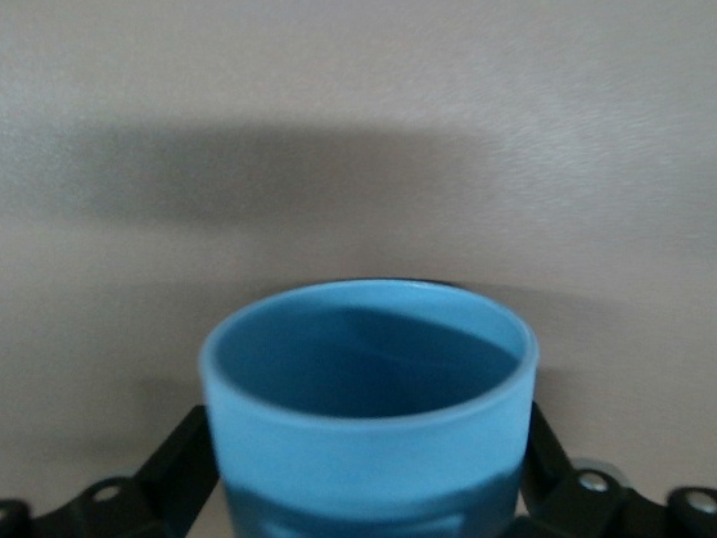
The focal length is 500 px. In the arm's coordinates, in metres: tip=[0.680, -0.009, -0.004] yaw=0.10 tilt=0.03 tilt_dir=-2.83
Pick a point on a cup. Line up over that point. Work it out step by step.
Cup: pixel (371, 403)
Where the gripper would land: (367, 412)
Error right in the image ≈ 0.001 m
Error up in the image ≈ 0.005 m
Image right, in the arm's axes = (cos(yaw), sin(yaw)) = (cos(0.10), sin(0.10)) = (0.995, 0.100)
Image up, in the arm's axes = (-sin(yaw), cos(yaw)) = (-0.100, 0.995)
Move = error right × image right + error up × image up = 0.001 × (0.995, 0.100) + 0.005 × (-0.100, 0.995) = (0.000, 0.005) m
Target = tip + move = (0.680, -0.009) + (0.000, 0.005) = (0.680, -0.004) m
Distance to move = √(0.000² + 0.005²) = 0.005 m
Lined up before moving (within 0.02 m)? 0.005 < 0.02, so yes
